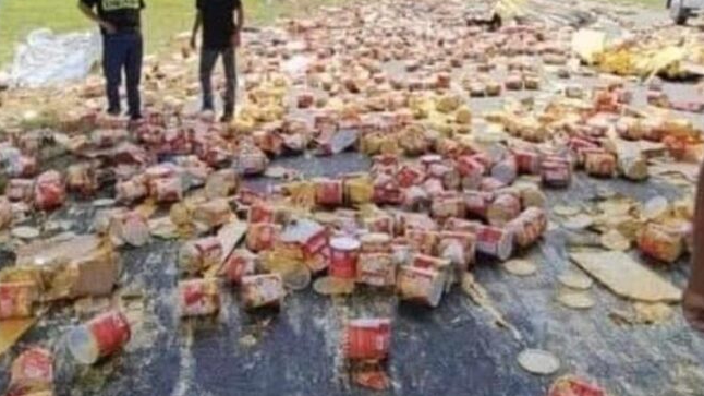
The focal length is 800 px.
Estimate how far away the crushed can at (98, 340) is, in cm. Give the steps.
Endpoints: (69, 352), (129, 323)
True span ~ 25.7 cm
Span in pixels = sqrt((129 - 69)**2 + (352 - 323)**2) = 67 px
Distance = focal length * true span / span in pixels = 800 * 25.7 / 67 = 306.9 cm
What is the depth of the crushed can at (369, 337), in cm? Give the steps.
Endpoints: (342, 340), (391, 340)
True span ~ 18.1 cm
Span in pixels = 391 - 342 = 49 px
Distance = focal length * true span / span in pixels = 800 * 18.1 / 49 = 295.5 cm
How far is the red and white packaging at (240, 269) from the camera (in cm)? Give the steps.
Endpoints: (221, 276), (256, 255)
True span ~ 18.9 cm
Span in pixels = sqrt((256 - 221)**2 + (276 - 255)**2) = 41 px
Distance = focal length * true span / span in pixels = 800 * 18.9 / 41 = 368.8 cm
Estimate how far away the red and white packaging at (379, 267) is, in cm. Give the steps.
Endpoints: (356, 270), (396, 270)
True span ~ 18.2 cm
Span in pixels = 396 - 356 = 40 px
Distance = focal length * true span / span in pixels = 800 * 18.2 / 40 = 364.0 cm
